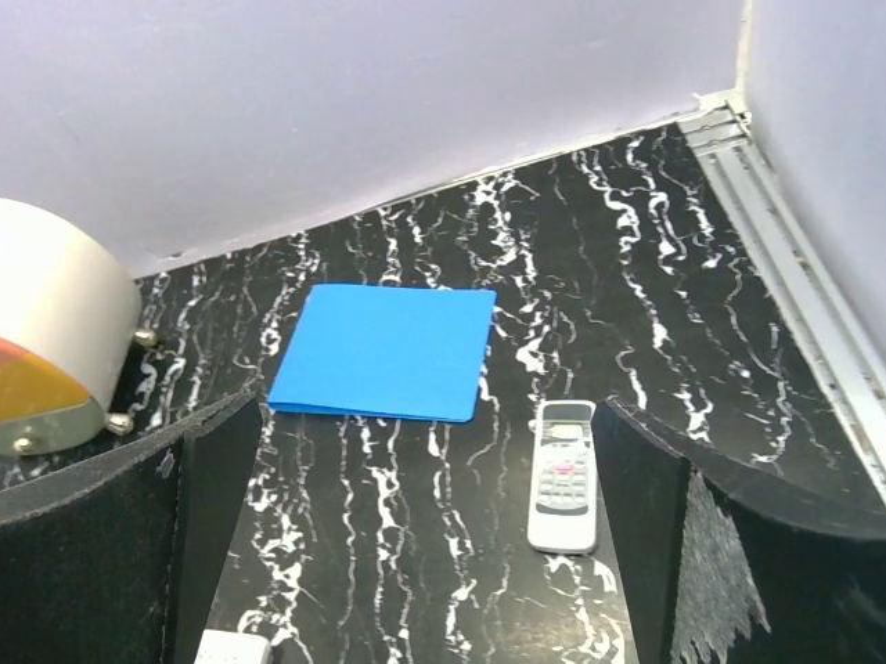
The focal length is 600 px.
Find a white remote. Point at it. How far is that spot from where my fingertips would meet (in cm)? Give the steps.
Where the fingertips would meet: pixel (421, 409), depth ≈ 14.9 cm
White remote: pixel (561, 522), depth ≈ 49.1 cm
Forward = object depth - fingertip depth = 49.1 - 14.9 = 34.2 cm
Right of the fingertips ≈ 9.6 cm
Down from the fingertips ≈ 13.3 cm
Straight-line distance = √(forward² + right² + down²) = √(34.2² + 9.6² + 13.3²) = 37.9 cm
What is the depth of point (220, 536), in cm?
12.7
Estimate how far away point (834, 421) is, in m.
0.491
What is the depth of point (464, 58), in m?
0.683
